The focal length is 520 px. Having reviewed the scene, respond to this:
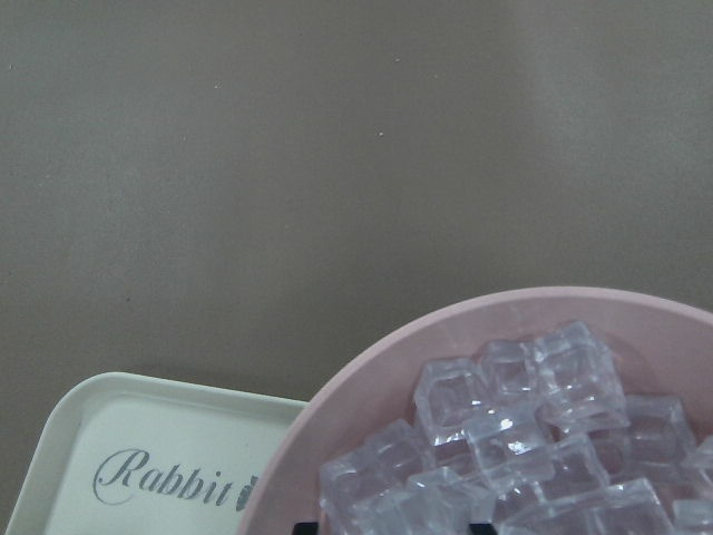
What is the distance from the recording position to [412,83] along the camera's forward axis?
32.8 cm

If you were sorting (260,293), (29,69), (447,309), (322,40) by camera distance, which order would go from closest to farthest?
(447,309) → (260,293) → (322,40) → (29,69)

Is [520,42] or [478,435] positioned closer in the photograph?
[478,435]

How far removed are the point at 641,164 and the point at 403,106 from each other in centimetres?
14.0

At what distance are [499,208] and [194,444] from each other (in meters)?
0.204

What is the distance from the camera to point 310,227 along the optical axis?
30.2cm

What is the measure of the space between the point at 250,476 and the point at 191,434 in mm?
39

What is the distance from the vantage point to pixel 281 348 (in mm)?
278

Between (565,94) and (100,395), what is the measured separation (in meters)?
0.313

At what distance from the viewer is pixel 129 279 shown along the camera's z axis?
30.9 cm

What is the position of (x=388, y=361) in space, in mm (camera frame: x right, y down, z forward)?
(10, 30, 170)

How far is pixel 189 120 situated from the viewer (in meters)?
0.347

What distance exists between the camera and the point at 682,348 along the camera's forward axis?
0.161m

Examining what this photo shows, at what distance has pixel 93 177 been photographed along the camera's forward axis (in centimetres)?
34.3

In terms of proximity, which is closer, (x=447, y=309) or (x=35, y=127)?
(x=447, y=309)

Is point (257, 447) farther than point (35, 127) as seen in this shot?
No

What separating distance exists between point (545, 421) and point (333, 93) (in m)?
0.242

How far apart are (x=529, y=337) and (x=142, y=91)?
1.043ft

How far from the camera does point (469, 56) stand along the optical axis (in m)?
0.329

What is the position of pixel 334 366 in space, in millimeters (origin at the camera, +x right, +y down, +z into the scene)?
(-12, 50, 269)

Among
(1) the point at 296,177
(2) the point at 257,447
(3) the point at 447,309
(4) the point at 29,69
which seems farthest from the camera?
(4) the point at 29,69

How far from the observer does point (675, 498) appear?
0.179 meters

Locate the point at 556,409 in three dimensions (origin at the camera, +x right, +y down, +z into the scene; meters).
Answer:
(0.070, 0.049, 0.181)
